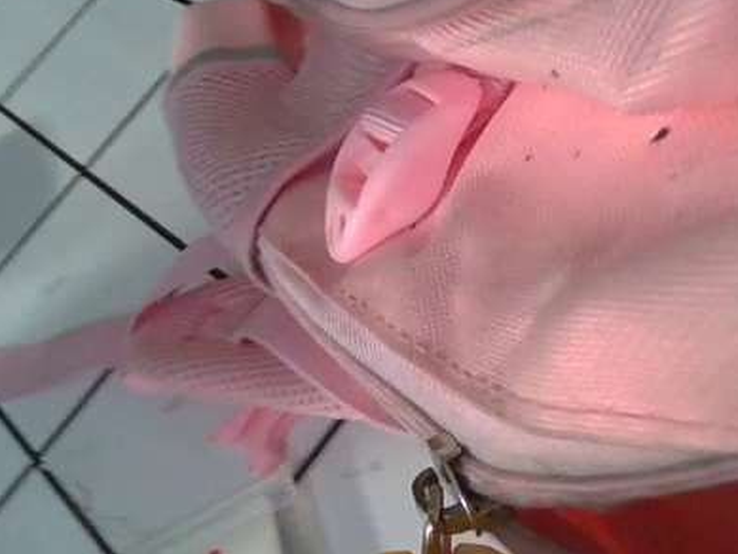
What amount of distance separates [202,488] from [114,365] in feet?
0.23

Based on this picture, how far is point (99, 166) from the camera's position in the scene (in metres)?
0.36

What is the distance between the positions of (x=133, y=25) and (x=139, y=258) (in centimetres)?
15.2

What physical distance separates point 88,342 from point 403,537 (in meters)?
0.16

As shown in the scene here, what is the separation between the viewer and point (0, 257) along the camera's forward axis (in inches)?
14.29

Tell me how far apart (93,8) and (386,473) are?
330mm

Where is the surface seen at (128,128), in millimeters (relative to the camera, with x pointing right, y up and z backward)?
(-114, 71, -369)

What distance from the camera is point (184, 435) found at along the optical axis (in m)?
0.27

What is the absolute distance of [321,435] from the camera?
247 mm

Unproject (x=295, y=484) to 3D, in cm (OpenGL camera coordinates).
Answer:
(-2.4, -6.8, -24.3)

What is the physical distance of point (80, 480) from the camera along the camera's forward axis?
0.920 ft

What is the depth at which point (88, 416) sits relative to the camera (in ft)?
0.96

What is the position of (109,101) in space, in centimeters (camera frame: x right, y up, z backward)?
(-12.8, 8.7, -38.5)

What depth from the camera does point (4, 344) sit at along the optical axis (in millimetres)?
333

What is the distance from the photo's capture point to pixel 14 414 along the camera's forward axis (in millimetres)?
311

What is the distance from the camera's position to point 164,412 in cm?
27.9
